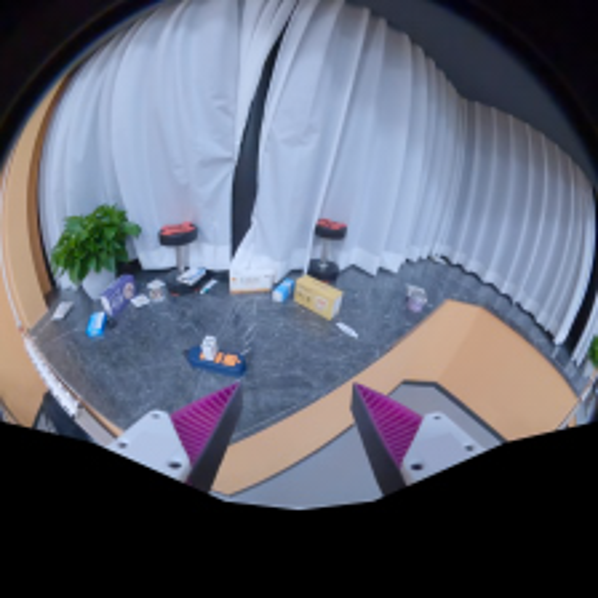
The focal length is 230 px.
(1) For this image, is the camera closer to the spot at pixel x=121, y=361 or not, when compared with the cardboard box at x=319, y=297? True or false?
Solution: True.
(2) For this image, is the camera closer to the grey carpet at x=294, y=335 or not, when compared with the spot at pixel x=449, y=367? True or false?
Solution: True.
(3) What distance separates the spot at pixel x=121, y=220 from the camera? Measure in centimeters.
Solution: 68.9 centimeters.
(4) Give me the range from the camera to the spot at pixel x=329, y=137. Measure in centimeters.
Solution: 71.6 centimeters.
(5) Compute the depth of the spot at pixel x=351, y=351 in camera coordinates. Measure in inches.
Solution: 29.4 inches.
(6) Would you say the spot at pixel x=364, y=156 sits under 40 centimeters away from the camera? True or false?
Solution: False.
